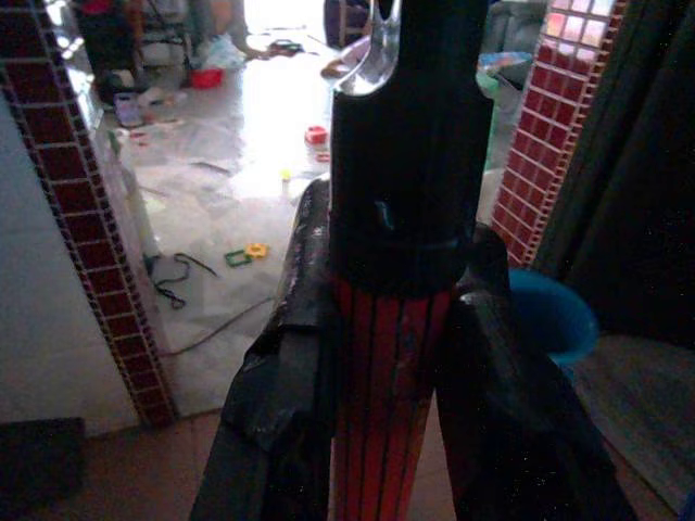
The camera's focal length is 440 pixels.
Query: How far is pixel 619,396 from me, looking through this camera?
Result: ~1048mm.
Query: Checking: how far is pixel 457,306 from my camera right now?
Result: ~77mm.
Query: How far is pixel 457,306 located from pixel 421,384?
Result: ~17mm.
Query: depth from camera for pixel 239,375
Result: ~65mm.
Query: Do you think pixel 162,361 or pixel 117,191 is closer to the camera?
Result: Pixel 117,191.
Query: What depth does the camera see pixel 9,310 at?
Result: ~690mm.
